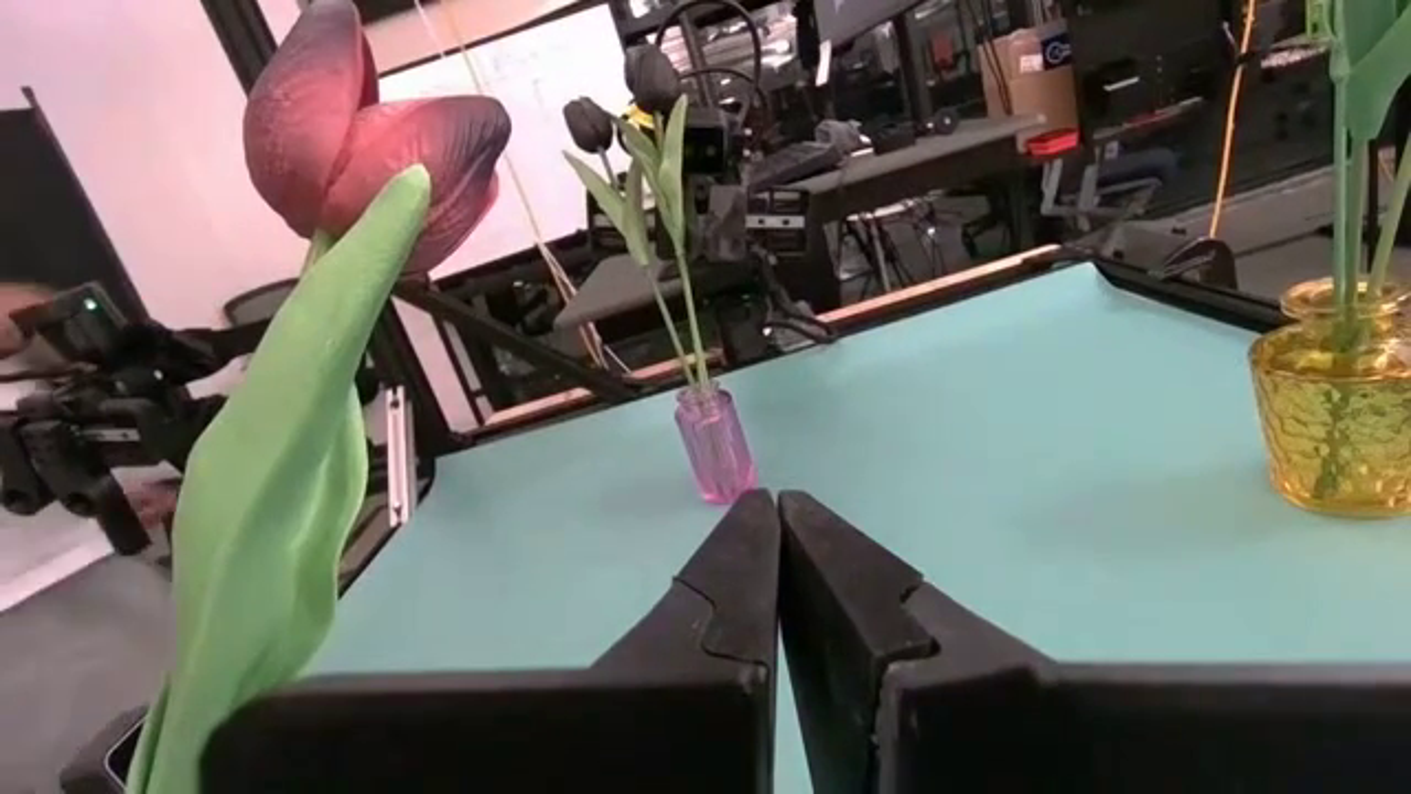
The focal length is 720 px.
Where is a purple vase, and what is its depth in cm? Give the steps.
Pixel: (708, 420)
Edges: (688, 451), (743, 434)
Size in the image = sqrt((743 - 688)^2 + (451 - 434)^2) = 58 px
True size: about 4.2 cm
Depth = focal length * true size / size in the image = 720 * 4.2 / 58 = 52.1 cm
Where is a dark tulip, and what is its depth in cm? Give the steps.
Pixel: (585, 117)
Edges: (580, 100), (601, 150)
Size in the image = sqrt((601 - 580)^2 + (150 - 100)^2) = 54 px
True size: about 4.6 cm
Depth = focal length * true size / size in the image = 720 * 4.6 / 54 = 61.3 cm
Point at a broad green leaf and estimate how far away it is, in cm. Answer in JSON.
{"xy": [276, 466], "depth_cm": 10.2}
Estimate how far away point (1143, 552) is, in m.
0.350
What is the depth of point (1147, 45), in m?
2.081
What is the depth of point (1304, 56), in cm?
217.5
